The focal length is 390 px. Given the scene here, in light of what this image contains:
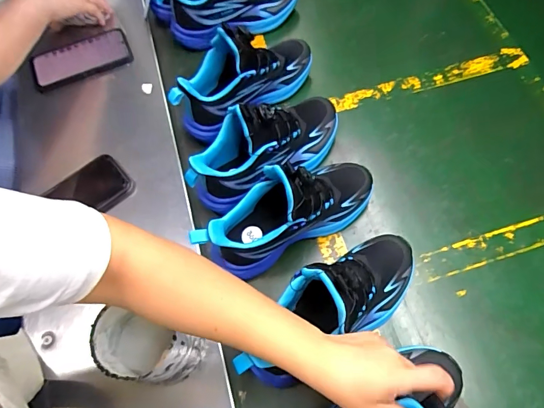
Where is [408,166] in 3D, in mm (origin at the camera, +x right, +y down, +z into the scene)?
(208, -57, 579)

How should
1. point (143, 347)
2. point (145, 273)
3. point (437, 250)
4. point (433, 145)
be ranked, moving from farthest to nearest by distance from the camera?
point (433, 145) → point (437, 250) → point (143, 347) → point (145, 273)

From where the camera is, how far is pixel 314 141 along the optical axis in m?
0.564

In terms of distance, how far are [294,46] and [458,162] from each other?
1.043 ft

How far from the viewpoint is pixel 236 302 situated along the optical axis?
0.322 metres

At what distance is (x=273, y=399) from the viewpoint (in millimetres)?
476

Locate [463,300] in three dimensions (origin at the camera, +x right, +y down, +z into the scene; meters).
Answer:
(0.247, 0.124, 0.490)

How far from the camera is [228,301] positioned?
1.045 ft

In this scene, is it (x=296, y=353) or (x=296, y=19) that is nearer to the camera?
(x=296, y=353)

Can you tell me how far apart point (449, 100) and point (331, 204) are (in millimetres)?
309

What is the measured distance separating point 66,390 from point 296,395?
28.6 cm

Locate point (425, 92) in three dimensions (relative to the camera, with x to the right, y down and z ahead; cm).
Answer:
(25.8, -18.7, 63.9)

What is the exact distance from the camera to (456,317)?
0.483 m

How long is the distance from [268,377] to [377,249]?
0.198m

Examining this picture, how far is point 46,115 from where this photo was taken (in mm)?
665

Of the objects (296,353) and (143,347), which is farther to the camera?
(143,347)

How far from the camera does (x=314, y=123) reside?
1.846 feet

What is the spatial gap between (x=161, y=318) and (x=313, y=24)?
0.613 m

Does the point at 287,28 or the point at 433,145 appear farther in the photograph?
the point at 287,28

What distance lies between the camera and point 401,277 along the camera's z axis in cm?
46.9

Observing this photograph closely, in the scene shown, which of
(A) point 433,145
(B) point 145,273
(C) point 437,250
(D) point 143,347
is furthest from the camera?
(A) point 433,145

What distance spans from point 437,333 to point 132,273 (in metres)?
0.377

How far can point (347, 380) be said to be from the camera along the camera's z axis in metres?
0.321
